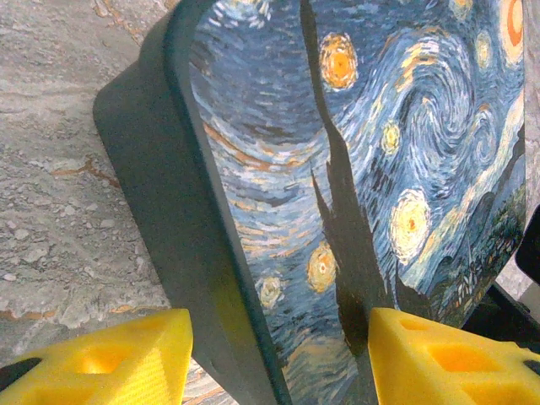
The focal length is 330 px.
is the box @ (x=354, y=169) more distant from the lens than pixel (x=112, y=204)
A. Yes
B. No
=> B
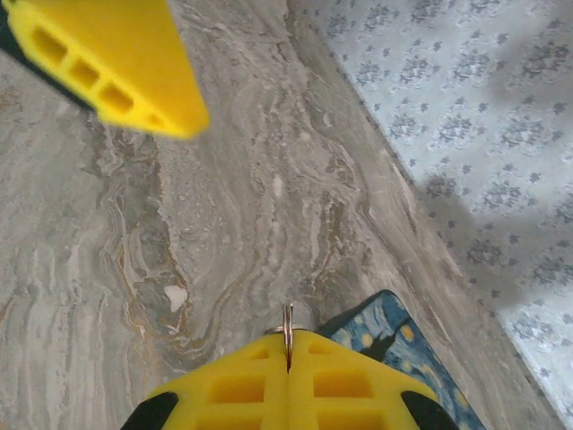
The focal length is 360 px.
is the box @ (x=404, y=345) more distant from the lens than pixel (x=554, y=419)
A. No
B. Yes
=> A
